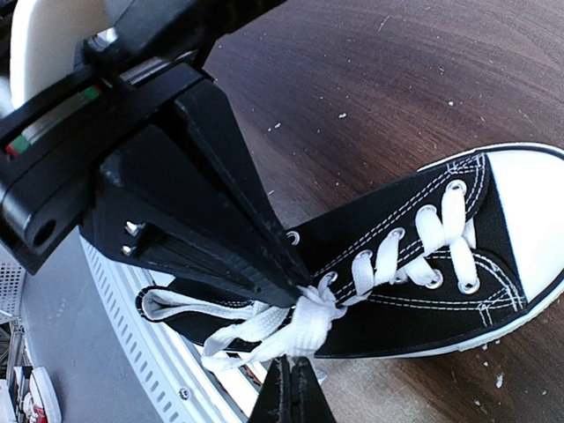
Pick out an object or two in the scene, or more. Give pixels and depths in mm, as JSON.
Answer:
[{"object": "knot", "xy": [318, 307], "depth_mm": 106}]

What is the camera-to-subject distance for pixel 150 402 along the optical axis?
21.5 cm

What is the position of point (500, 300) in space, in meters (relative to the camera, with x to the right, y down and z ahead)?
(0.089, 0.038, 0.099)

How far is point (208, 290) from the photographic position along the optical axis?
166mm

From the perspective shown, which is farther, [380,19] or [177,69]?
[380,19]

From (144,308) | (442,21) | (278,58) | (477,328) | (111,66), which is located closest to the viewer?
(111,66)

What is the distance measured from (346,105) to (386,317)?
0.137m

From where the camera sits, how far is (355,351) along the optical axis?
13.1cm

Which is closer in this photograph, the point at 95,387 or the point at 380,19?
the point at 380,19

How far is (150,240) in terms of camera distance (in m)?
0.100

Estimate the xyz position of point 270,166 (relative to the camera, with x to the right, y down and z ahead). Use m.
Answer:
(-0.011, -0.031, 0.211)

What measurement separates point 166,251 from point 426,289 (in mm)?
109

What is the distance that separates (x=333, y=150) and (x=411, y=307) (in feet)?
0.359

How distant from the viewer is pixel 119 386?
24.0 cm

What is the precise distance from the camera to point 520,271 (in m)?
0.095

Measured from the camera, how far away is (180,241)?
0.337 ft

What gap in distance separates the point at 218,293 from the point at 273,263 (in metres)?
0.082

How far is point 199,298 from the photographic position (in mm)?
165
